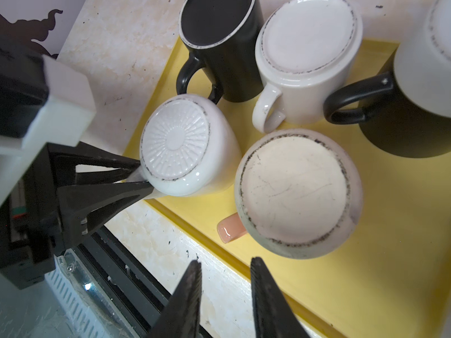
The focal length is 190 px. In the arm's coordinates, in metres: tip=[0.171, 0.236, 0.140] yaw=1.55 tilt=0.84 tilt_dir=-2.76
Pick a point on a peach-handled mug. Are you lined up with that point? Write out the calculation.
Peach-handled mug: at (295, 190)
Where the gripper would land if lowered vertically: (268, 242)
Gap right in the image ≈ 0.036 m
Gap up in the image ≈ 0.039 m
Image right, in the arm's axes = (cos(yaw), sin(yaw)) = (cos(1.55), sin(1.55)) = (0.021, 1.000)
Image up, in the arm's axes = (-sin(yaw), cos(yaw)) = (-1.000, 0.021)
Move = gap right * image right + gap up * image up = 0.036 * (0.021, 1.000) + 0.039 * (-1.000, 0.021) = (-0.038, 0.037) m
New position = tip + move = (0.171, 0.236) + (-0.038, 0.037) = (0.133, 0.273) m
Length of the move = sqrt((-0.038)^2 + 0.037^2) = 0.053 m
Lined up (within 0.02 m)? 0.053 >= 0.02, so no
